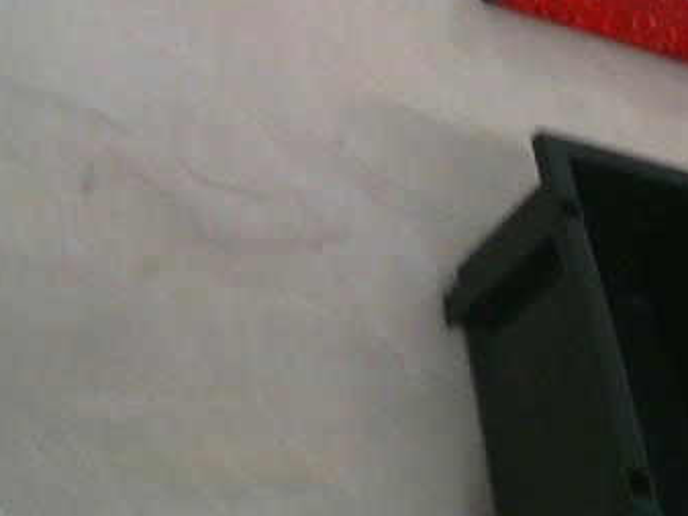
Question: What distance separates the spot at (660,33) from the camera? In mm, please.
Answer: I'd say 481 mm.

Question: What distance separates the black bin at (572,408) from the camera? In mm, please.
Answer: I'd say 251 mm.

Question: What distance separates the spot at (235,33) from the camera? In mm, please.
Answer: I'd say 363 mm.

